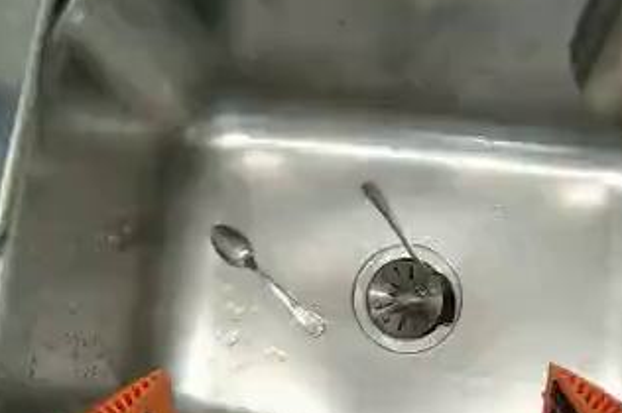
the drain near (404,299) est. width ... 0.113m.
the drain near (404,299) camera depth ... 0.504m.
